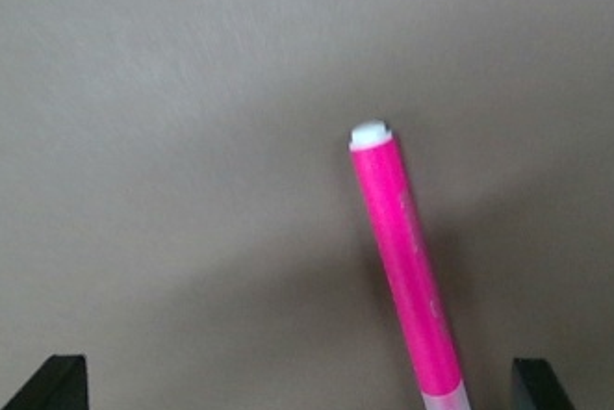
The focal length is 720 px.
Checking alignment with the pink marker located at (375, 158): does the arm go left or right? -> Right
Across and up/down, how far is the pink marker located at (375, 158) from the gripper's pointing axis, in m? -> Right by 0.020 meters, up by 0.037 meters
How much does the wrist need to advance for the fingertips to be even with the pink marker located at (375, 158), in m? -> About 0.077 meters
